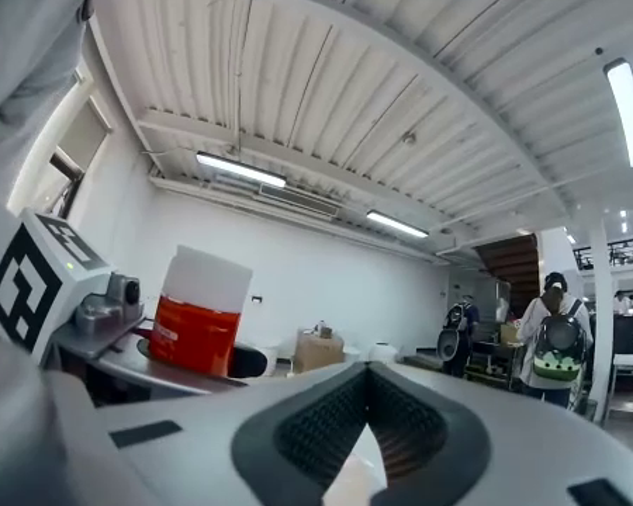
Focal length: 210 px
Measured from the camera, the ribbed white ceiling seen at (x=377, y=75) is 4.5 ft away.
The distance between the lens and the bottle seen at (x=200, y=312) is 0.4 ft.
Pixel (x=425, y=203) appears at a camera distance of 9.9 ft.
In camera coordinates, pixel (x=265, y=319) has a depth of 12.3 ft.
